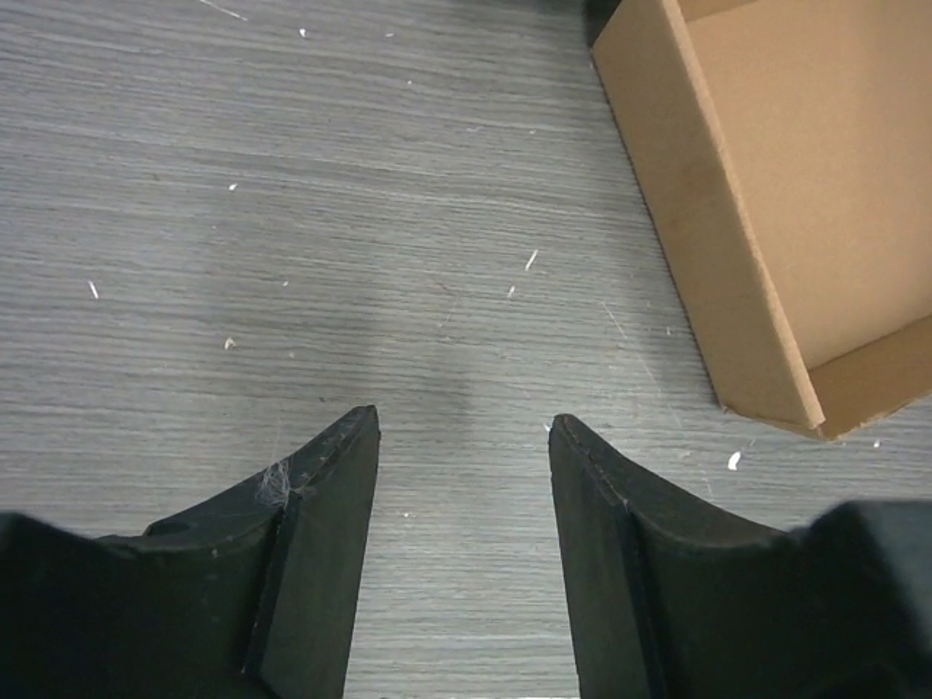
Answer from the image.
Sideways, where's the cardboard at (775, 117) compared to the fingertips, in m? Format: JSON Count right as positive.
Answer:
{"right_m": 0.152}
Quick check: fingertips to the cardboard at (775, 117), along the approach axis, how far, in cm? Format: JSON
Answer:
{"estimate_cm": 18.1}
